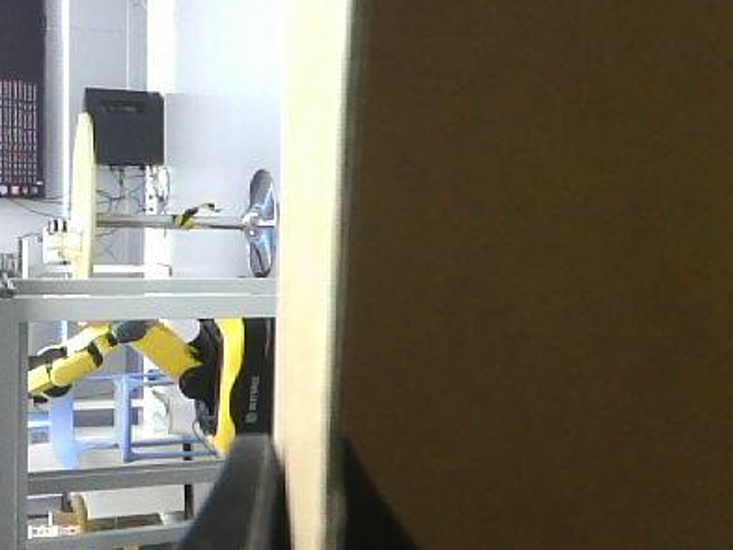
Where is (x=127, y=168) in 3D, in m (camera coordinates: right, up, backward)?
(-1.196, 0.535, -4.535)

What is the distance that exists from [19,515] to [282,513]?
1.70 m

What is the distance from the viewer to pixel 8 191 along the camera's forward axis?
4431 mm

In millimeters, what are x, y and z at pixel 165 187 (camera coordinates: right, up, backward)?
(-1016, 444, -4582)

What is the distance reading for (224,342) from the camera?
338.4 cm

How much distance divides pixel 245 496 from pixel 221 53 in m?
4.13

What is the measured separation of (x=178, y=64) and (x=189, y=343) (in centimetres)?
168.5

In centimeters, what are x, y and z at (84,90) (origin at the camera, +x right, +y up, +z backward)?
(-140.5, 92.5, -450.0)

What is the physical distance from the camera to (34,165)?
4.45 metres

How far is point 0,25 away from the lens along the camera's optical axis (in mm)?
4335

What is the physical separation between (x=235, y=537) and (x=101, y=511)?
3678 mm

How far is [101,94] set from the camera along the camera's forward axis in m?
4.46

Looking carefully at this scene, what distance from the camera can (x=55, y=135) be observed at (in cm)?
447.9

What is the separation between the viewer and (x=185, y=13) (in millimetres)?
4449

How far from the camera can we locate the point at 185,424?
14.226 feet

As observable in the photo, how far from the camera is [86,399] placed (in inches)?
175.39
